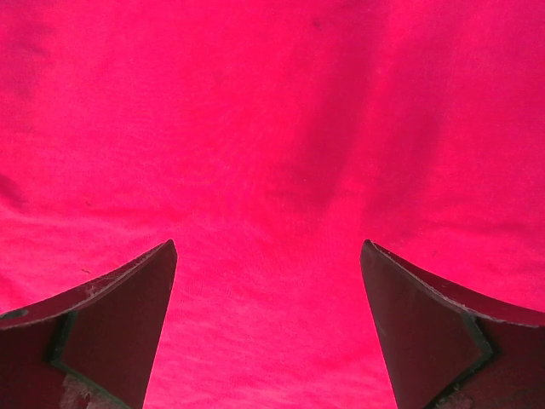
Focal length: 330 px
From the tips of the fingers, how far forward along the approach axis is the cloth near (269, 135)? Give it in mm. ~73 mm
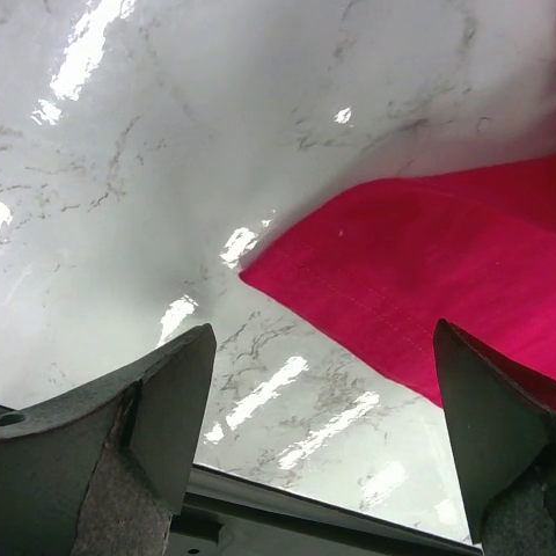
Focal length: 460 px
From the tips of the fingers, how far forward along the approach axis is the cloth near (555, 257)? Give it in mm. ~25 mm
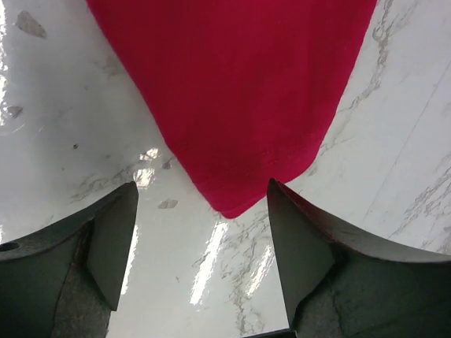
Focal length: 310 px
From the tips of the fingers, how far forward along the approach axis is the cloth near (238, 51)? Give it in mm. ~42 mm
